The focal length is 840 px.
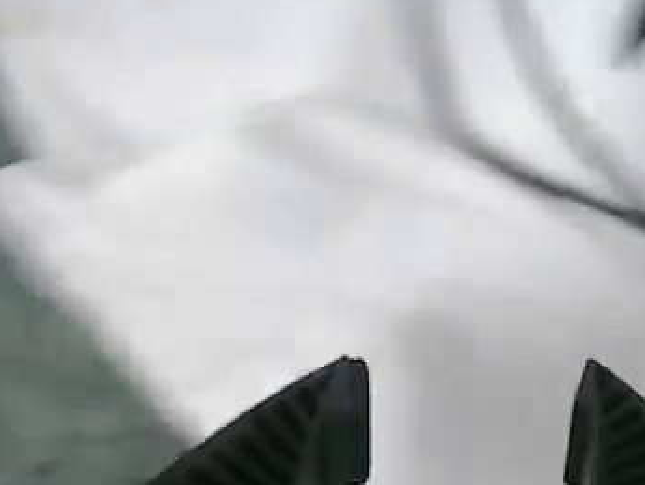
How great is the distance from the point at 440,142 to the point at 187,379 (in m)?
0.07

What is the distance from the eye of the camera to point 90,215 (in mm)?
164

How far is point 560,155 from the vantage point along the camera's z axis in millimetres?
169

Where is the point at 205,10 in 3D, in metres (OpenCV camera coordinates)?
(-0.021, -0.042, 0.156)

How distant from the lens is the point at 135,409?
0.17 m

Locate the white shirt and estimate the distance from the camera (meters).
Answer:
[433, 230], 0.171 meters

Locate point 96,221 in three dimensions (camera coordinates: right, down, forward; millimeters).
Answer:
(-42, -4, 164)

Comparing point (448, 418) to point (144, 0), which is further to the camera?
point (448, 418)

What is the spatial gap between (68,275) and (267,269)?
0.04 meters

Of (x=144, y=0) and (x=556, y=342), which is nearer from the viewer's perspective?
(x=144, y=0)

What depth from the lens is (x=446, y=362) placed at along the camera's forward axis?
17.9 centimetres

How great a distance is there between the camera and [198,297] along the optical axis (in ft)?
0.56

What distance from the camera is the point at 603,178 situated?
171 millimetres

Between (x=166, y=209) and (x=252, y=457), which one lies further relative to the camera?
(x=166, y=209)

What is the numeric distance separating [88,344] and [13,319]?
0.01m

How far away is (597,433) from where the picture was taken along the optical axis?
0.359ft

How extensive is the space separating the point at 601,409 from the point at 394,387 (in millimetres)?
69

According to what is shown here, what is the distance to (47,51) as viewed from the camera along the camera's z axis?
6.12 inches
